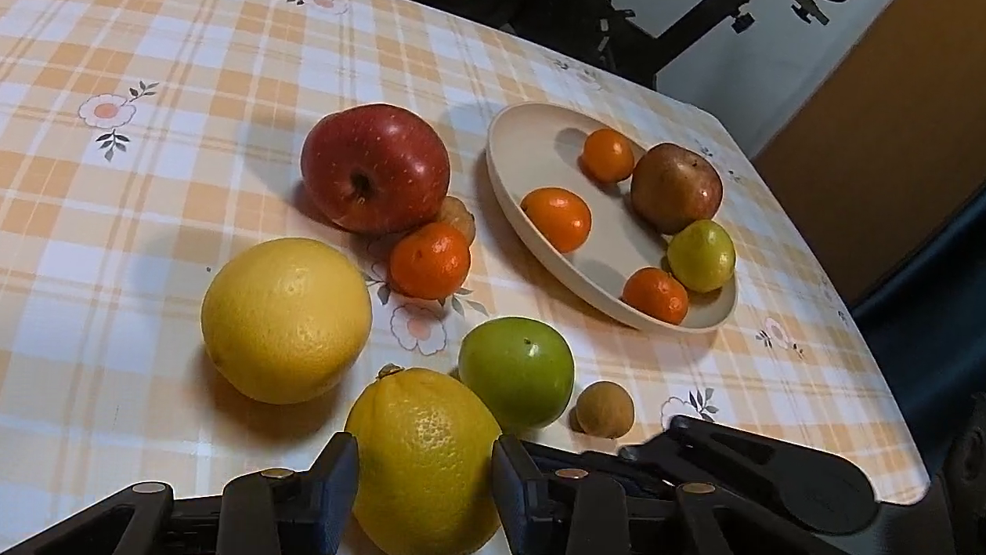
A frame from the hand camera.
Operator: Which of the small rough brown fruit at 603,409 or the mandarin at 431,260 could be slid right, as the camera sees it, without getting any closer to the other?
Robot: the small rough brown fruit
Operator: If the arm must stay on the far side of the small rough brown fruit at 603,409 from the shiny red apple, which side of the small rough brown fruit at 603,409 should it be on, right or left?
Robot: right
